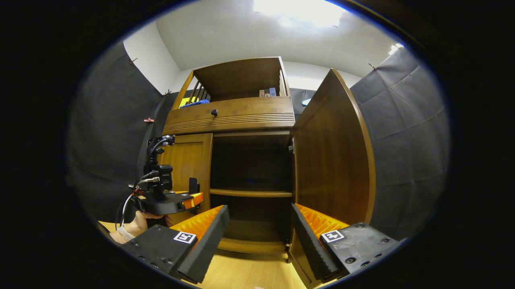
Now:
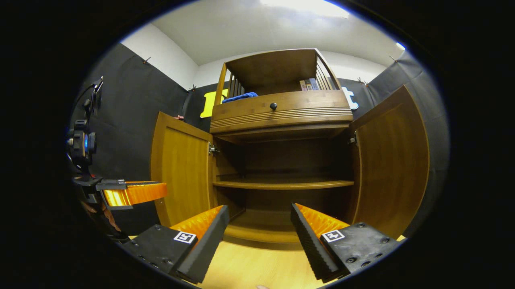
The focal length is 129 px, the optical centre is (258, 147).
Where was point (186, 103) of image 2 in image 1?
[158, 107]
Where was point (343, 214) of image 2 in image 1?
[290, 225]
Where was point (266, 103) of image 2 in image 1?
[211, 109]
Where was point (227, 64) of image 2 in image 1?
[194, 71]
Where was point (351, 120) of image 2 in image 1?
[290, 126]
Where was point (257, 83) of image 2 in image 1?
[223, 92]
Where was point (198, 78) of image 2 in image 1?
[176, 83]
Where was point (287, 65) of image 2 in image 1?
[250, 75]
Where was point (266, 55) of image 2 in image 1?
[231, 64]
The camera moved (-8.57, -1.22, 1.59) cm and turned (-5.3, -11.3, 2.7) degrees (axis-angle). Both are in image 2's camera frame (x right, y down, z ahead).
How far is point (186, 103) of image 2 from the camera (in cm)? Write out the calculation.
Same point in image 1: (158, 107)
Lens distortion: too large to triangulate
Estimated depth ≈ 83.0 cm
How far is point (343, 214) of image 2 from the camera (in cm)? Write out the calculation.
Same point in image 1: (290, 225)
Lens distortion: too large to triangulate
Estimated depth ≈ 24.8 cm
